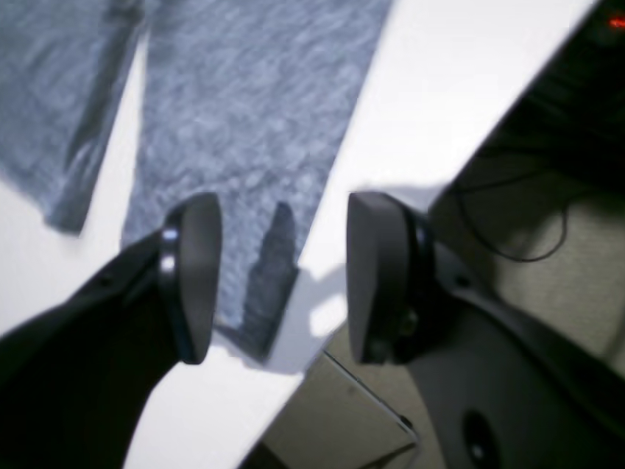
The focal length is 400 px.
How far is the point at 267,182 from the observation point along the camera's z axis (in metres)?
0.19

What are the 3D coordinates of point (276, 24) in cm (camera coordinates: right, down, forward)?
(-1.6, -9.3, 18.0)

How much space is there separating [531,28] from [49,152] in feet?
0.90

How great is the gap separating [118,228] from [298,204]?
0.403ft

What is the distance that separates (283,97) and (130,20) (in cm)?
10.6

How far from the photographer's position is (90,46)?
0.753 feet

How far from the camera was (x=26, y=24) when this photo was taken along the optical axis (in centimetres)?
25.3

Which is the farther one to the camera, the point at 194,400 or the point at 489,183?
the point at 489,183

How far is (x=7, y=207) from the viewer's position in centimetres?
28.6

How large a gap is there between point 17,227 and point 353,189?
0.26 m

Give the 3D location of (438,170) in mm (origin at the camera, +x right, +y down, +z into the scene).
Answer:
(49, -25, 159)

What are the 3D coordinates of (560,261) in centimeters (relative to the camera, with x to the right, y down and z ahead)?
(44.7, 4.8, 74.0)

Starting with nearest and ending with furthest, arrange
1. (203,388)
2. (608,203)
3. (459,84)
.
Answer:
(459,84) < (203,388) < (608,203)

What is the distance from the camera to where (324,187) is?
178 millimetres

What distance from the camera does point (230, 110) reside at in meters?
0.19

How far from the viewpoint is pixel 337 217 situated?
17.7cm

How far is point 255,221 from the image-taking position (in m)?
0.20

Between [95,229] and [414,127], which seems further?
[95,229]

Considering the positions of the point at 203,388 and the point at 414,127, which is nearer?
the point at 414,127

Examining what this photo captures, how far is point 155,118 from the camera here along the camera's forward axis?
0.704 feet

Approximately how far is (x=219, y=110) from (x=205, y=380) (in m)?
0.15

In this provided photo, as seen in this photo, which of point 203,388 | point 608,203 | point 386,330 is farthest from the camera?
point 608,203

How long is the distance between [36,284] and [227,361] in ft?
0.57
